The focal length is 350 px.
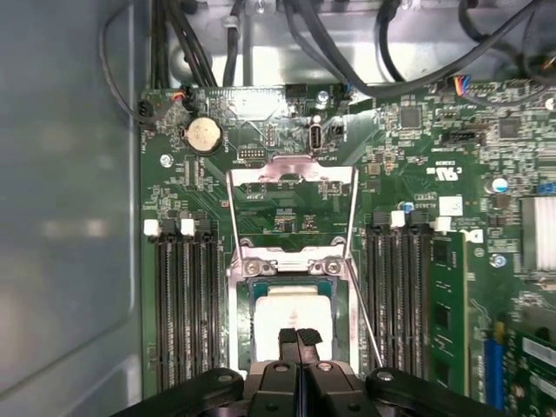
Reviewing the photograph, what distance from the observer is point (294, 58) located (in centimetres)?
22.1

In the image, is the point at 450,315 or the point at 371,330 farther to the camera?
the point at 371,330

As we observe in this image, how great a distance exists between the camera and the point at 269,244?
0.20 m

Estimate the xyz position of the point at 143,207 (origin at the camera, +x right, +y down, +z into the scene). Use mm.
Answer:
(-80, -3, 207)

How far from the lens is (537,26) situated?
0.21 m

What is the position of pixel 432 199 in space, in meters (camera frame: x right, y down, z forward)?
(0.092, -0.008, 0.203)

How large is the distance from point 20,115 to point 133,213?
90 millimetres

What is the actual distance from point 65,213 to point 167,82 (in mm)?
118

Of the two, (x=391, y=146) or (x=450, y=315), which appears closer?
(x=450, y=315)

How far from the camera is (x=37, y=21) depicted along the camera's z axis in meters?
0.13

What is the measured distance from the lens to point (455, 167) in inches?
7.98

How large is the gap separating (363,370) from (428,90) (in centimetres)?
17.0

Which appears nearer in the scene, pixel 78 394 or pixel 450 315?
pixel 78 394

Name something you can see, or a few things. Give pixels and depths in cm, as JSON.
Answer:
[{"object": "cpu cover", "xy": [291, 175], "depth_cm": 20.1}]

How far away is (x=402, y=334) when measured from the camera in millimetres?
199

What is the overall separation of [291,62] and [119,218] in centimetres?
14.2

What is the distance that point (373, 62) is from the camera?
0.718 feet

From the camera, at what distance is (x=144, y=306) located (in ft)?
0.67
